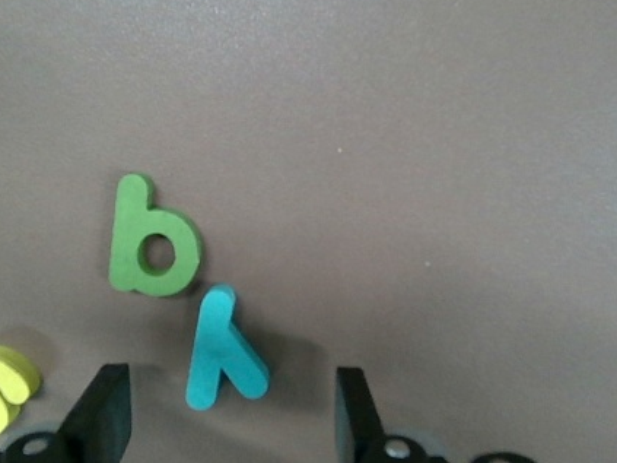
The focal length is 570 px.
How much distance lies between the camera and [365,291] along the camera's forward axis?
16.6cm

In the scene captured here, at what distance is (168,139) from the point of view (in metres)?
0.156

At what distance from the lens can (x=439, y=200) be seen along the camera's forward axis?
0.162 m

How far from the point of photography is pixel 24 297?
0.162 meters

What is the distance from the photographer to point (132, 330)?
165 mm

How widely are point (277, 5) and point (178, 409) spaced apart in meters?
0.120

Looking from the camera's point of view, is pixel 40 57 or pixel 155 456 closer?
pixel 40 57

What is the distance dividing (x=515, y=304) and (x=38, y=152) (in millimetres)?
144

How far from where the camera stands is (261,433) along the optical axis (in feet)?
0.562

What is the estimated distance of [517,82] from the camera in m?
0.158

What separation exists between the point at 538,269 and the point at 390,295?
4.3 cm

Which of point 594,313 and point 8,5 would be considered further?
point 594,313

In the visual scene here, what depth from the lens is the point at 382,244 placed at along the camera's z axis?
164mm

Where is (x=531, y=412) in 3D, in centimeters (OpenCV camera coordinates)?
(6.5, 5.3, 17.4)

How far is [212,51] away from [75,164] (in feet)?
0.165

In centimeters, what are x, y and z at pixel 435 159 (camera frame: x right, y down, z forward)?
(3.6, -2.0, 16.0)

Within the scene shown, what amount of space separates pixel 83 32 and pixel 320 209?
8.3cm

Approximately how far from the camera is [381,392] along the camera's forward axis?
6.72 inches

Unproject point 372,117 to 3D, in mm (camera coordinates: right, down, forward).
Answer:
(18, -32, 158)
